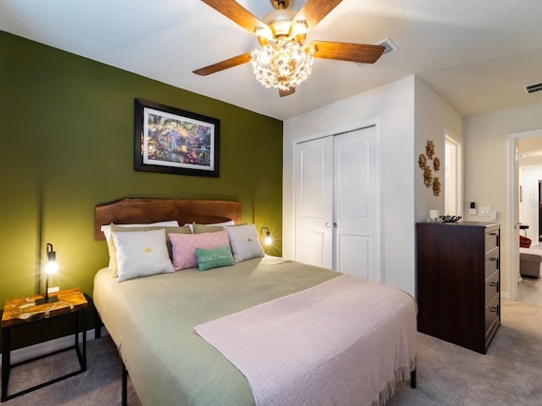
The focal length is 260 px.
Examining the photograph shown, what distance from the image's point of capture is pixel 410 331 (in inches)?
62.8

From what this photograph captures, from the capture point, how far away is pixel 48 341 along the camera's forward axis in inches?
83.8

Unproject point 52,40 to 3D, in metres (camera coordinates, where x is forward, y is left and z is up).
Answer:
(2.09, 1.78, 1.33)

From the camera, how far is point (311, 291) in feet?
5.55

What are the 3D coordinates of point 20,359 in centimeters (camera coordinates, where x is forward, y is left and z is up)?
(199, 195, -122)

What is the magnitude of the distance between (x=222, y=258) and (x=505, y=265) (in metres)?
3.71

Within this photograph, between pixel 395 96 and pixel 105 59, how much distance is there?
2887mm

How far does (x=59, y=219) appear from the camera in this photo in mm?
2190

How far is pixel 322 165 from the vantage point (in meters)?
3.56

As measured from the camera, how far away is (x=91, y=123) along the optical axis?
2.37 meters

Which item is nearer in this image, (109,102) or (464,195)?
(109,102)

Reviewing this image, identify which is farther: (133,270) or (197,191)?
(197,191)

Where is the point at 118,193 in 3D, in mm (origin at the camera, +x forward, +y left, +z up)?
(2509, 1490, 93)

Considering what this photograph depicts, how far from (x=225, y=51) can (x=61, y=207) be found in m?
1.95

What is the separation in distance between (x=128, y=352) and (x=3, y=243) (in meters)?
1.56

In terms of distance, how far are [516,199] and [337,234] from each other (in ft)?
7.80

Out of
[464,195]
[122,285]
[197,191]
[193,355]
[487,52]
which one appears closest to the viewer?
[193,355]

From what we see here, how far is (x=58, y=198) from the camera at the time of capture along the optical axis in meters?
2.19

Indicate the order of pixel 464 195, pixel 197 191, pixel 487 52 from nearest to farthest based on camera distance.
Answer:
pixel 487 52 → pixel 197 191 → pixel 464 195

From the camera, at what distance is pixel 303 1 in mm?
1663

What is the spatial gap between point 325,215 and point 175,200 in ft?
6.26

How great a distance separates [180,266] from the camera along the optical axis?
2.22 metres

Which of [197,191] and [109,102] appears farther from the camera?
[197,191]
